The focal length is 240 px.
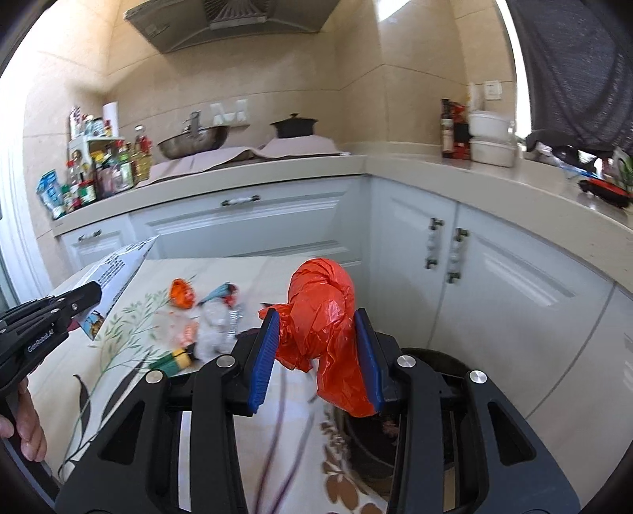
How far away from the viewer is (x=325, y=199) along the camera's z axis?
76.7cm

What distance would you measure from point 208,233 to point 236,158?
0.826 feet

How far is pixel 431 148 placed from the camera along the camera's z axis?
0.821 m

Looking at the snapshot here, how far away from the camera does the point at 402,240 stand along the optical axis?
64.7 centimetres

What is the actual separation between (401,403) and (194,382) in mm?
68

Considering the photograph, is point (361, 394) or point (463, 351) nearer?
point (361, 394)

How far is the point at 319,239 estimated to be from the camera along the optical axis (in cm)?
82.1

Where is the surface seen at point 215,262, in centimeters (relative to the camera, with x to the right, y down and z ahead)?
(-22.0, 1.6, 49.1)

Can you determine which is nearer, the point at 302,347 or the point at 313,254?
the point at 302,347

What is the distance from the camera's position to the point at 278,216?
2.467 ft

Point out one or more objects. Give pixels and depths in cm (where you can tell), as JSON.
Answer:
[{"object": "clear plastic bag", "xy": [214, 336]}, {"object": "black bin", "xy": [435, 364]}, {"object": "knotted red plastic bag", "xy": [321, 312], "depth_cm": 11.1}, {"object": "orange wad", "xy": [182, 293], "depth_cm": 33.3}, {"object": "green bottle", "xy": [174, 362], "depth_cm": 22.0}]

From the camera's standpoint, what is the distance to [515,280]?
0.299m

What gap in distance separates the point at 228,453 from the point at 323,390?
0.067m

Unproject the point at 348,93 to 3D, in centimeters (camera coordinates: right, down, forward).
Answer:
(15.1, -80.1, 100.8)

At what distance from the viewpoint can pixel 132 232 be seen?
63.2 centimetres

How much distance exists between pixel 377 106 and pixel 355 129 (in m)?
0.261

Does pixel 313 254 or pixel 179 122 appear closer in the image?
pixel 313 254

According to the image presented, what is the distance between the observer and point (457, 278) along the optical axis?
446 mm
